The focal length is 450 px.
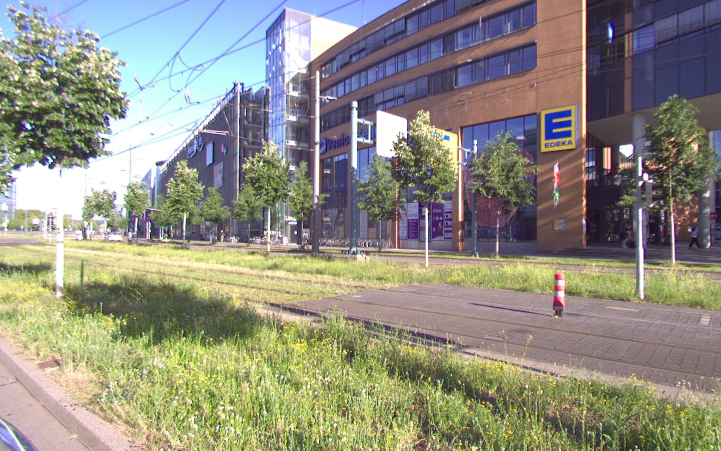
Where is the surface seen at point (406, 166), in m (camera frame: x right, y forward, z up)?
(1.87, 17.91, 2.27)

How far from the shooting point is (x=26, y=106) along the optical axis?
8.05m

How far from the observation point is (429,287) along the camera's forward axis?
13646 mm

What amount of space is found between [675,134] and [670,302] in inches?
574

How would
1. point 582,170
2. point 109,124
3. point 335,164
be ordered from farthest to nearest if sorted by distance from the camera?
1. point 335,164
2. point 582,170
3. point 109,124

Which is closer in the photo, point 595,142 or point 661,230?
point 661,230

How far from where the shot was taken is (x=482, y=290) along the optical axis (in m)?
12.8

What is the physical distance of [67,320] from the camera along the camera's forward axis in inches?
268

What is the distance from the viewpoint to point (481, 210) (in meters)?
36.9

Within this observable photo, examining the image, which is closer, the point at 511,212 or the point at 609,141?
the point at 511,212

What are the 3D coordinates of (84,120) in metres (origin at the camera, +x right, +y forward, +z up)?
(-5.11, 8.57, 1.90)

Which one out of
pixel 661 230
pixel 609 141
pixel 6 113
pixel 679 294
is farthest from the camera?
pixel 609 141

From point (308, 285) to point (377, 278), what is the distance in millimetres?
2662

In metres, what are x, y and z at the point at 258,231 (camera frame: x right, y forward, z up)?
(-15.49, 69.24, -0.93)

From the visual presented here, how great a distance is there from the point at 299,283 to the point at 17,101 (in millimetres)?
8300

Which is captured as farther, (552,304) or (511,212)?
(511,212)

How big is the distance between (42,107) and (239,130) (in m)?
67.8

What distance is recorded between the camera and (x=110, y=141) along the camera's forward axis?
32.9 feet

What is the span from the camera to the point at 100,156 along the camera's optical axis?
31.6ft

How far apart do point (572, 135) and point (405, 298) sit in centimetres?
2566

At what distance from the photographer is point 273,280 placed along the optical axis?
15870mm

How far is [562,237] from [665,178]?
10.3 metres

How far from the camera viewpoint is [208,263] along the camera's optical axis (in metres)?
23.4
